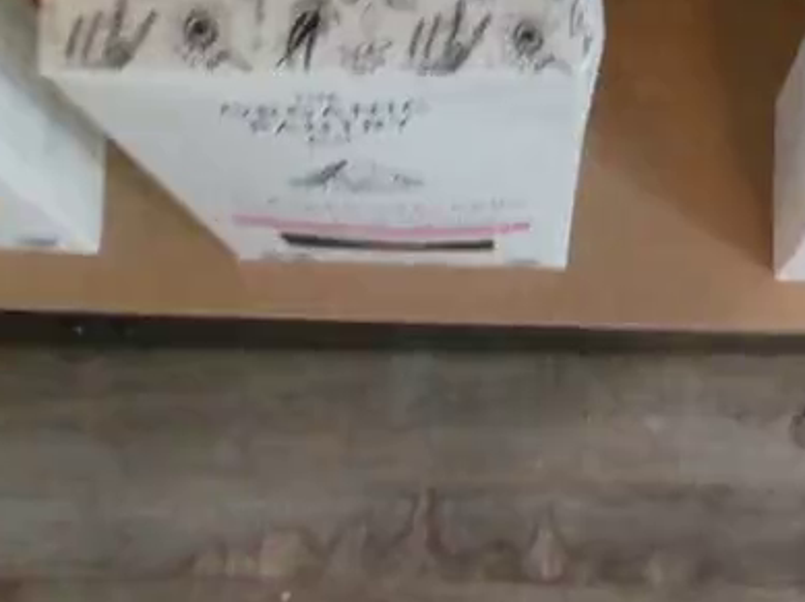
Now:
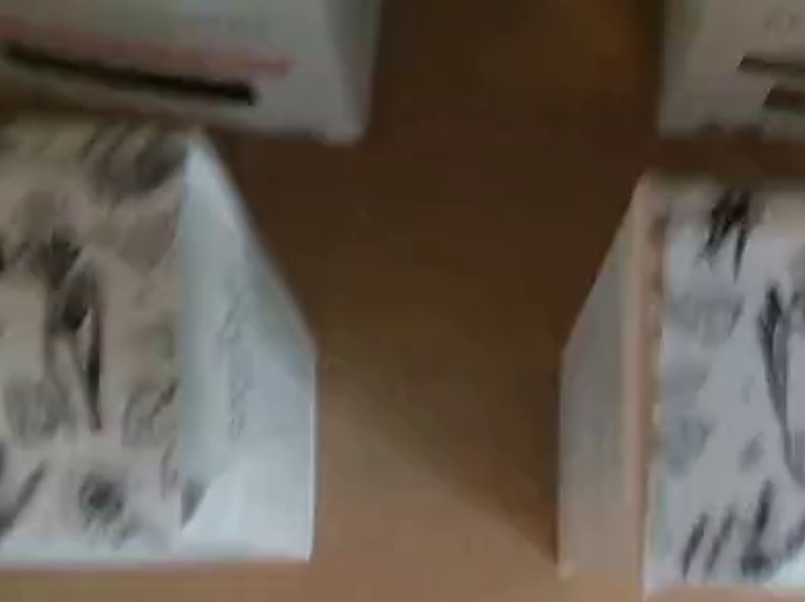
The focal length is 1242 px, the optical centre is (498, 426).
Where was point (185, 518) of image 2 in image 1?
[583, 55]
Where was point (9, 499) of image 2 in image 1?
[466, 38]
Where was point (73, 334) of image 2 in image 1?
out of view
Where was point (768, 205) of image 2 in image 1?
out of view
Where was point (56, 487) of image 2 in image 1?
[498, 28]
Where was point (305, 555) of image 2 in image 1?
[565, 260]
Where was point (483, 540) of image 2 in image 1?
[708, 256]
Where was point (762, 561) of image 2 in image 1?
out of view
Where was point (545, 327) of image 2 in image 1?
[760, 78]
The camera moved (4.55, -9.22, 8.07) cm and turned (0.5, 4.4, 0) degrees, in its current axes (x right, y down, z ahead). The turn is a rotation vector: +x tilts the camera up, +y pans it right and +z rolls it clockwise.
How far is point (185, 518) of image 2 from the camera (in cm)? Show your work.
In image 1: (583, 55)
Lens distortion: small
With the camera's turn undone = (583, 55) rotated by (-0.5, -4.4, 0) degrees = (487, 68)
Shift in y = 68 - 518 = -450 px
Pixels from centre = 68 - 426 = -358 px
Depth = (focal length * move down - pixels from centre * move ahead) / shift = (1242 * (-9.22) - (-358) * 8.07) / (-450) = (-11451.24 - (-2889.06)) / (-450) = -8562.18 / (-450) = 19.0 cm
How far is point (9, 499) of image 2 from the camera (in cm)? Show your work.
In image 1: (466, 38)
Lens distortion: small
With the camera's turn undone = (466, 38) rotated by (-0.5, -4.4, 0) degrees = (370, 48)
Shift in y = 48 - 499 = -451 px
Pixels from centre = 48 - 426 = -378 px
Depth = (focal length * move down - pixels from centre * move ahead) / shift = (1242 * (-9.22) - (-378) * 8.07) / (-451) = (-11451.24 - (-3050.46)) / (-451) = -8400.78 / (-451) = 18.6 cm
